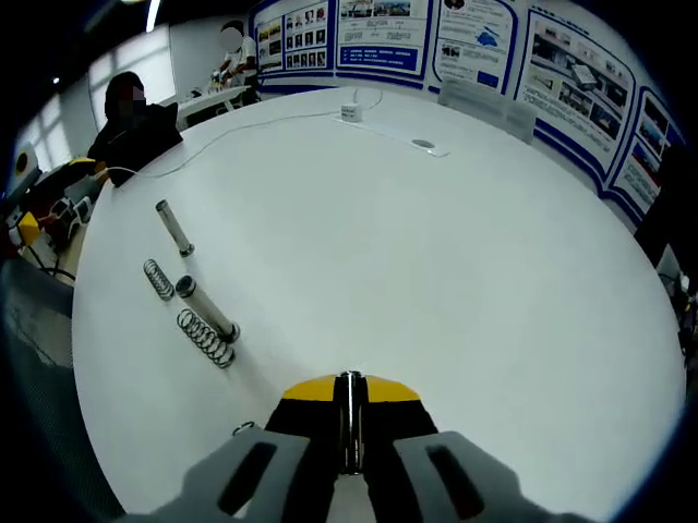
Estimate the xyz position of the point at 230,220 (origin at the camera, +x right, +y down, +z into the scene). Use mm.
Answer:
(-123, -49, 203)

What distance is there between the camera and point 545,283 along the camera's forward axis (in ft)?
0.561

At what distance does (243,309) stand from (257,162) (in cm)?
23.4

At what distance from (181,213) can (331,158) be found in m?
0.208

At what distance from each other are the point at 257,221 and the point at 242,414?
0.166m

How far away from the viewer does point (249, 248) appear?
180mm

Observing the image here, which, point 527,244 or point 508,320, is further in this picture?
point 527,244

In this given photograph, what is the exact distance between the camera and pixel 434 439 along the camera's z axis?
5.1cm

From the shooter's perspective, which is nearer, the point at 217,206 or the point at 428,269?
the point at 428,269

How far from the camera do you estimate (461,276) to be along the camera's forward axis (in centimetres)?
17.2

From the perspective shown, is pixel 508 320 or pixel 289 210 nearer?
pixel 508 320

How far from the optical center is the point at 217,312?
11.3 cm

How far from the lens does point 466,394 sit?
0.115 m

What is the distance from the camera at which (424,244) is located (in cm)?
19.1

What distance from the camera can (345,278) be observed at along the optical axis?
0.545 ft

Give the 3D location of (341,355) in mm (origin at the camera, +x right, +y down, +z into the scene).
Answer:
(-7, 52, 131)

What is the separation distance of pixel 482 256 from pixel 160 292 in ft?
0.940
